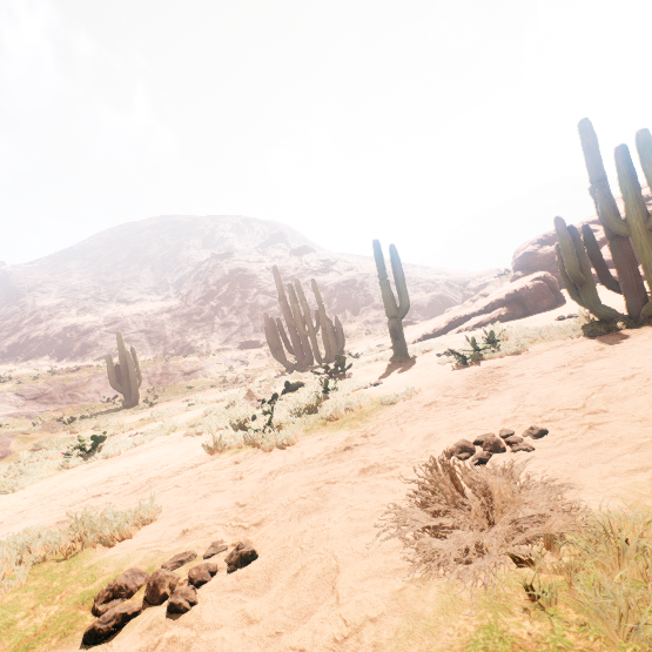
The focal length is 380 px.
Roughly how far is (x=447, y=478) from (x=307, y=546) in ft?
2.97

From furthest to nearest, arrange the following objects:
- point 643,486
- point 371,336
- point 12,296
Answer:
1. point 12,296
2. point 371,336
3. point 643,486

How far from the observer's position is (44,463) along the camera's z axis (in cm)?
806

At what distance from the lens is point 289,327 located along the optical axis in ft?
64.0

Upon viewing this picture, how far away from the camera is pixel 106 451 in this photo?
7181mm

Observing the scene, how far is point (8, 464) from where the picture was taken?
31.8 ft

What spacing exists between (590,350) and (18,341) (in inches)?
2696

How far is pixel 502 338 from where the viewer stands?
937 cm

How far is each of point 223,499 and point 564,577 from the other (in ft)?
8.37

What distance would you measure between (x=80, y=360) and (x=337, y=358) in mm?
47377

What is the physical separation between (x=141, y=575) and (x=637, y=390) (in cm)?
403

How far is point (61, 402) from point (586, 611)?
27250 mm

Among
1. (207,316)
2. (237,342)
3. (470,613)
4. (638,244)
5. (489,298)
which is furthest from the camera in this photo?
(207,316)

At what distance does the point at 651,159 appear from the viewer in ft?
20.6

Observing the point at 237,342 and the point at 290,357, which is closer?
the point at 290,357

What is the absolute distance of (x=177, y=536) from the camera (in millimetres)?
2608

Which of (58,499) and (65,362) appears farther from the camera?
(65,362)

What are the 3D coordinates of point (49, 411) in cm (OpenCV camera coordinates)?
(-1587, 495, 2077)

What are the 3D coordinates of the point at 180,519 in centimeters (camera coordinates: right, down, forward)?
(-117, 155, 289)

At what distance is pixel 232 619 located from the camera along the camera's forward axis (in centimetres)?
156

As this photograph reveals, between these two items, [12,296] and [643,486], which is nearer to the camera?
[643,486]

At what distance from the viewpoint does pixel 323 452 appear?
3732 mm

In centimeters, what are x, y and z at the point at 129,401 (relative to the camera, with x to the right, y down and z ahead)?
(-1035, 399, 1923)
